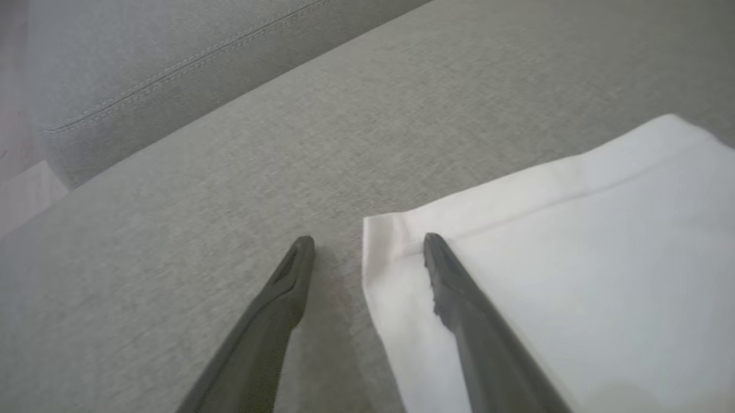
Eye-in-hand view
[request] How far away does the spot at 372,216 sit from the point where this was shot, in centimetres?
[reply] Looking through the camera, the spot at 372,216 is about 10.7 centimetres away.
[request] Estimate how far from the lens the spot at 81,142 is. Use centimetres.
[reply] Measured from the camera, the spot at 81,142 is 25.0 centimetres away.
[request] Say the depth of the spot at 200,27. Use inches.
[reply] The camera is separated from the spot at 200,27 by 10.5 inches.
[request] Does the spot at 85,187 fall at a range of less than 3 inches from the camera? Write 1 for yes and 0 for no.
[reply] 0
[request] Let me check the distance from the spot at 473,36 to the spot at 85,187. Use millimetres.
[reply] The actual distance between the spot at 473,36 and the spot at 85,187 is close to 243 millimetres.
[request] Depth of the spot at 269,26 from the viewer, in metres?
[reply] The camera is separated from the spot at 269,26 by 0.280 metres.
